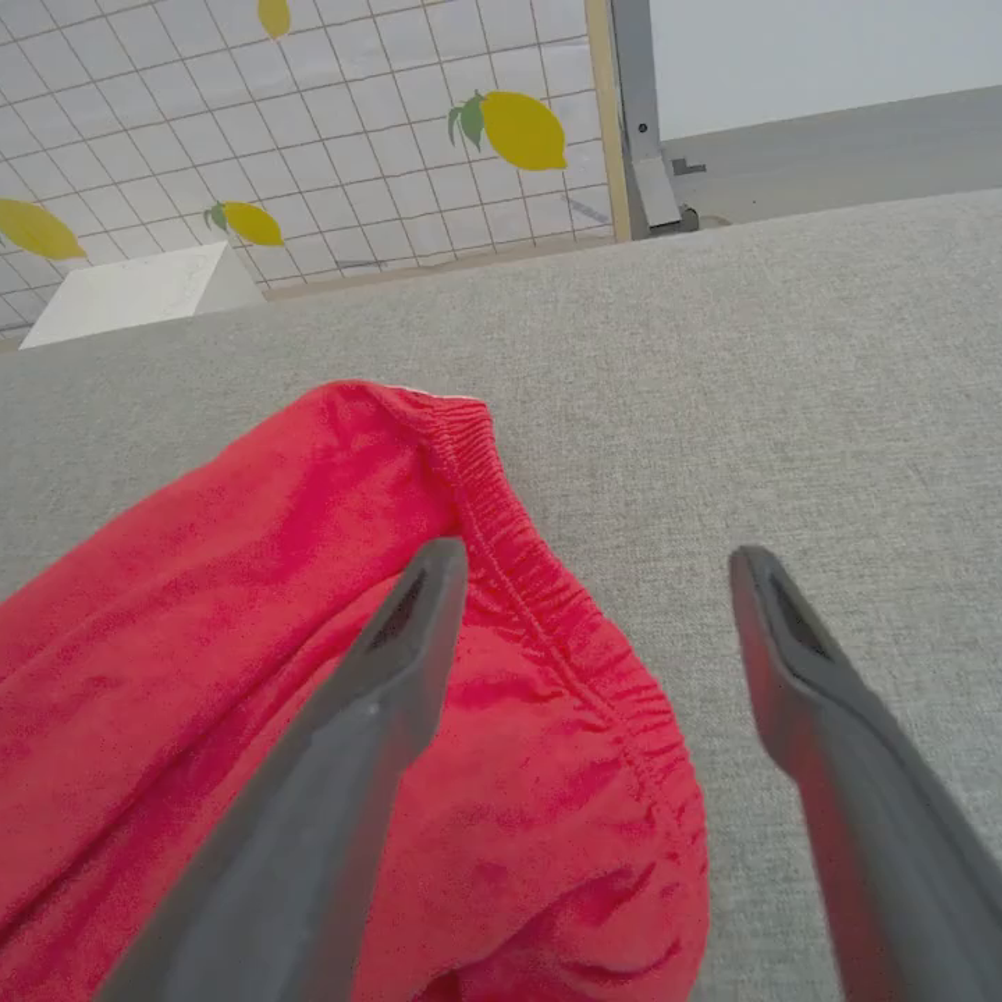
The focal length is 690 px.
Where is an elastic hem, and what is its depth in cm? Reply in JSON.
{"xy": [582, 642], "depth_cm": 16.9}
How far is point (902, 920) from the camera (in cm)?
5.7
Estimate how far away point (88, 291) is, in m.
0.81
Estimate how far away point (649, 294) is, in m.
0.29
